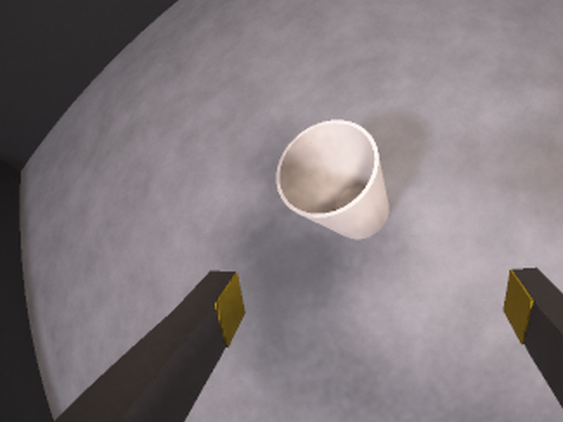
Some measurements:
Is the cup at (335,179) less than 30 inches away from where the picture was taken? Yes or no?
yes
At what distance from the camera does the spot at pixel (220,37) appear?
24.2 inches
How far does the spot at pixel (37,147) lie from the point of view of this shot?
33.4 inches
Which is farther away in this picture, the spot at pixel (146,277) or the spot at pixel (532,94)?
the spot at pixel (146,277)
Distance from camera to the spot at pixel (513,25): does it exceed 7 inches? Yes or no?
yes
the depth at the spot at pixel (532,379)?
9.3 inches
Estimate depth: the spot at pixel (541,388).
9.1 inches
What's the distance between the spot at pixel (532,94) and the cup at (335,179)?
9.3 inches
